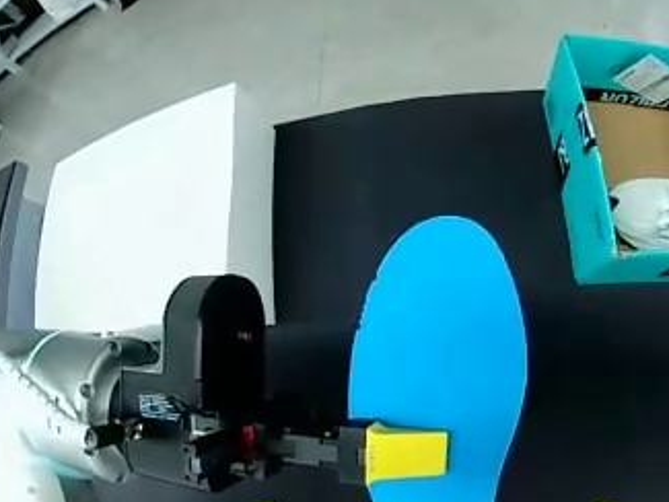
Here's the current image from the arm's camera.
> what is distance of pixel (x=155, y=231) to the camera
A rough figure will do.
approx. 51 centimeters
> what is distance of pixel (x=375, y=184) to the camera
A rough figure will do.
approx. 60 centimeters
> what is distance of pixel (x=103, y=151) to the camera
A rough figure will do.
approx. 59 centimeters
